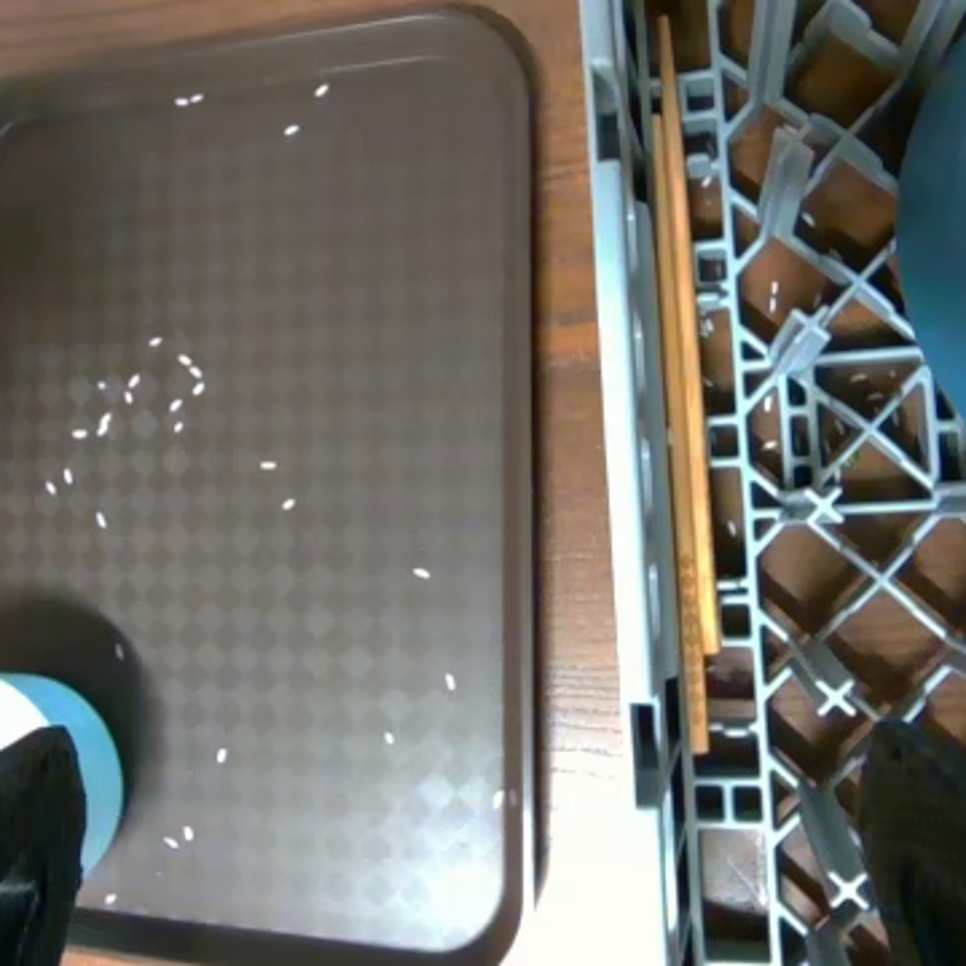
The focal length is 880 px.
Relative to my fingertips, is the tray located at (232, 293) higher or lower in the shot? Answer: In the shot, the tray located at (232, 293) appears higher than the fingertips.
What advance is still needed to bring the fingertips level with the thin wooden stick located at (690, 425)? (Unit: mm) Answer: Something like 224 mm.
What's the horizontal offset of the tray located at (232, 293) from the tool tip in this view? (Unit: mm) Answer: 114 mm left.
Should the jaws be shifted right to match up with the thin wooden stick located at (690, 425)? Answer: Yes.
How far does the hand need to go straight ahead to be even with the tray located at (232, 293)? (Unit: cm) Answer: 32.1 cm or so.
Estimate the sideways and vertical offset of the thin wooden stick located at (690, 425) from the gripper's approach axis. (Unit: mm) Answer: Move 76 mm right and 43 mm down.
